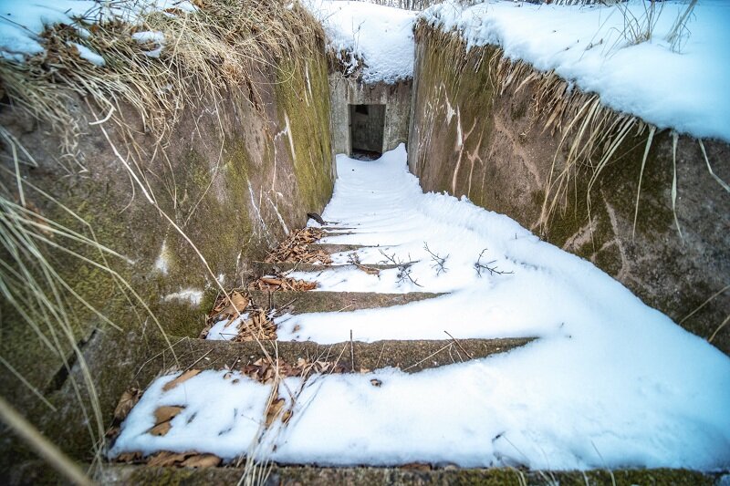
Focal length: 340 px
The concrete step at 401,478 is how far from the camera? Answer: Roughly 643 millimeters
Next: overall length of the concrete step at 401,478. Answer: Roughly 1197 millimeters
